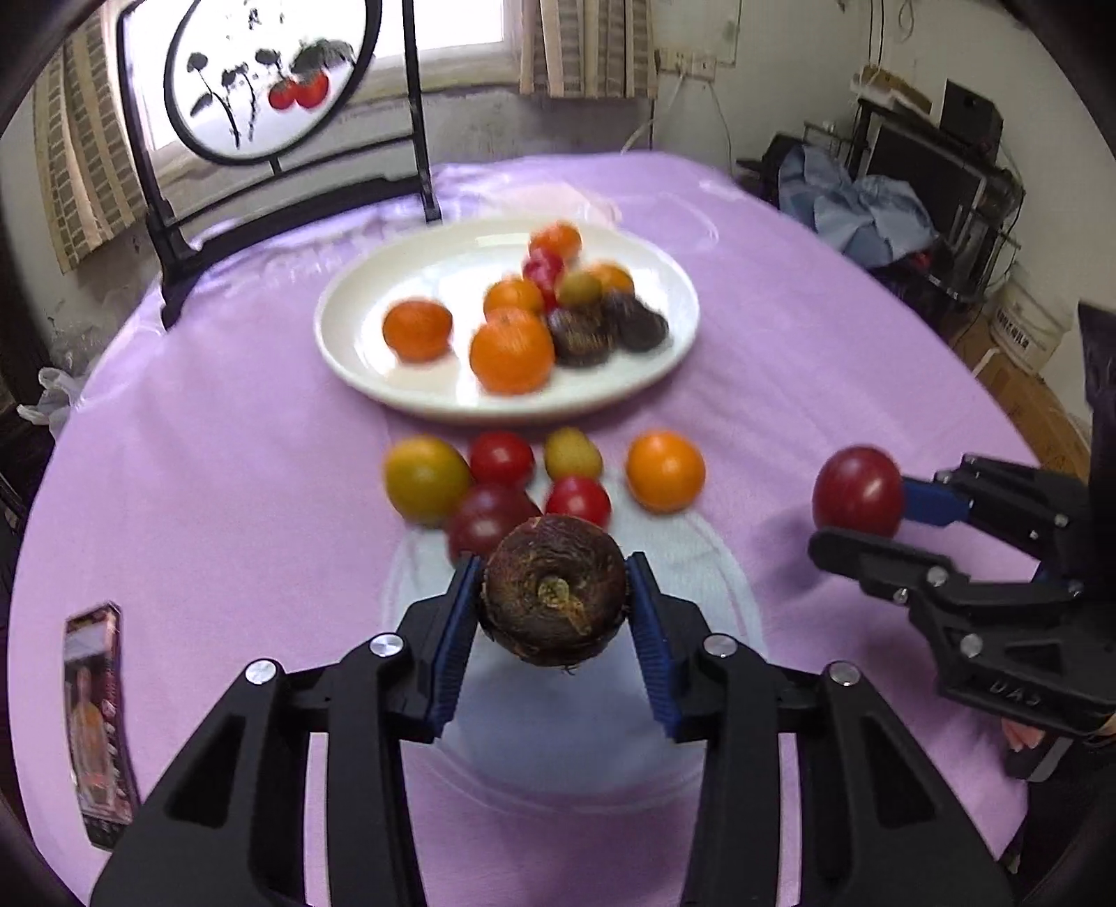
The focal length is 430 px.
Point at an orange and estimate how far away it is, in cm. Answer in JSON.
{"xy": [664, 467], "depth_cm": 17.8}
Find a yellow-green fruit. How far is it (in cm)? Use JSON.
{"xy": [427, 476], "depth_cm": 17.3}
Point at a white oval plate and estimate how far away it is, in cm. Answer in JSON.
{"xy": [451, 262], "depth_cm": 32.2}
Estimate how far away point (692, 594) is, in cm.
17.0
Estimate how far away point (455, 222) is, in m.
0.328
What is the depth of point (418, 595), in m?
0.170
